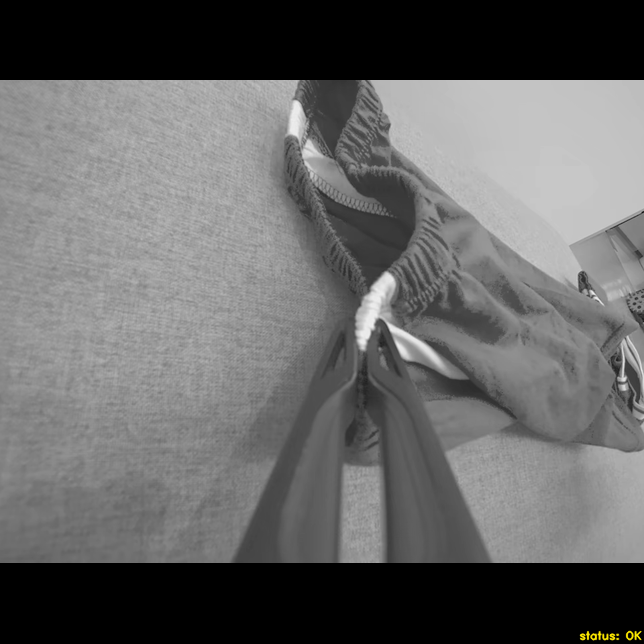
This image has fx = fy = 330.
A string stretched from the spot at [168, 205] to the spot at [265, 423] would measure 8.8 centimetres.
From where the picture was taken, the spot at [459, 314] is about 15.2 centimetres away.
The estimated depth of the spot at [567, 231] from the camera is 95.0 centimetres.
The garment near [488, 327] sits 16.1 centimetres from the camera.
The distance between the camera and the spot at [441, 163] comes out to 30.2 centimetres.
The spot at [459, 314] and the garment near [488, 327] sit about 2.2 centimetres from each other.
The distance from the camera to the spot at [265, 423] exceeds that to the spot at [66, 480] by 3.1 centimetres.
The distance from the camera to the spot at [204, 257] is 12.5 centimetres.
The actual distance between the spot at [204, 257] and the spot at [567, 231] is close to 118.9 centimetres.
